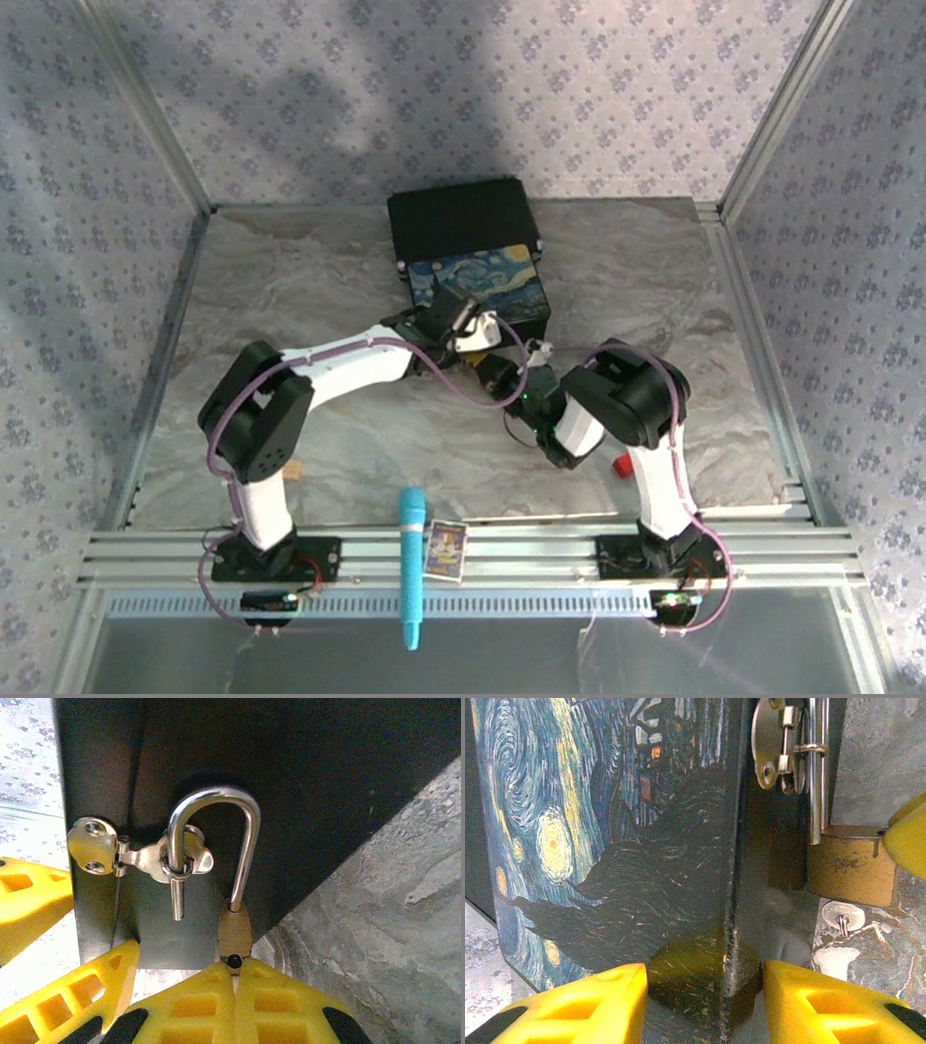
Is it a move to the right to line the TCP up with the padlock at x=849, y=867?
Yes.
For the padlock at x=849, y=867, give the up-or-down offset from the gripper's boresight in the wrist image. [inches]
1.2 in up.
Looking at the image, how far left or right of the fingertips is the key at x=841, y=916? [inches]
2.6 in to the right.
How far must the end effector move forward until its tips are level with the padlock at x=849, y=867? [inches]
0.8 in.
